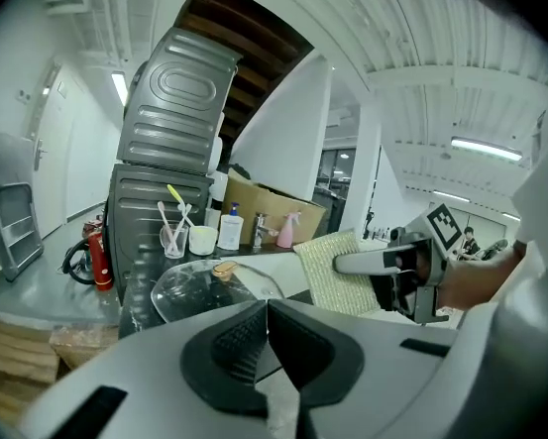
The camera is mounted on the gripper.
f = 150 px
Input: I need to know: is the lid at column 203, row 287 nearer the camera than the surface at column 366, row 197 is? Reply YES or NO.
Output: YES
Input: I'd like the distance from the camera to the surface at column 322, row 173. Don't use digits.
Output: Five hundred seventy-two centimetres
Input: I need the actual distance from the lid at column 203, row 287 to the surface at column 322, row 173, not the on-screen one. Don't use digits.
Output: Six hundred twelve centimetres
